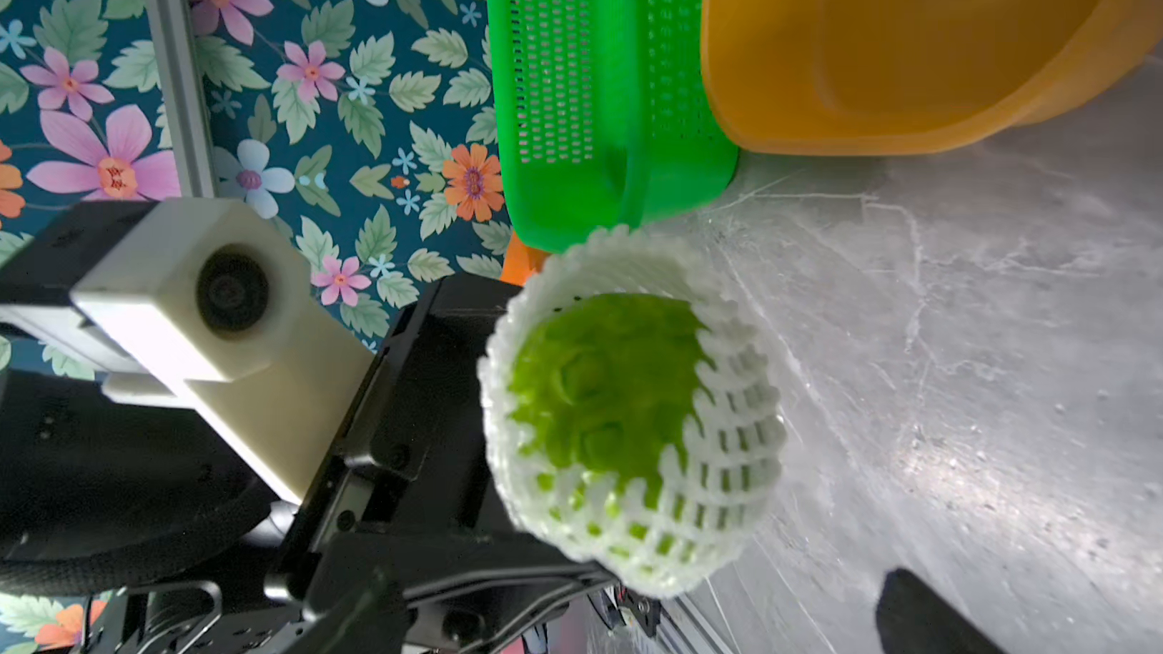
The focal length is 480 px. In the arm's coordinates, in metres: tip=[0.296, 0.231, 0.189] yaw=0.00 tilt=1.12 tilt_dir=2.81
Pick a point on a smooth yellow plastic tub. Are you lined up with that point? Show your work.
Smooth yellow plastic tub: pixel (903, 28)
Where the gripper would land if it went straight down: (705, 569)
Gap right in the image ~ -0.072 m (as if seen from straight overhead; perspective puts the point's pixel right of the landing spot)
Gap up in the image ~ 0.150 m
Image right, in the arm's axes = (cos(yaw), sin(yaw)) = (cos(0.00), sin(0.00)) = (1.000, 0.000)
Image up, in the arm's axes = (-sin(yaw), cos(yaw)) = (0.000, 1.000)
Move = gap right * image right + gap up * image up = -0.072 * (1.000, 0.000) + 0.150 * (0.000, 1.000) = (-0.072, 0.150) m
Goal = tip + move = (0.296, 0.231) + (-0.072, 0.150) = (0.224, 0.381) m
Length of the move = sqrt((-0.072)**2 + 0.150**2) = 0.166 m
Lined up (within 0.02 m)? 0.166 >= 0.02, so no
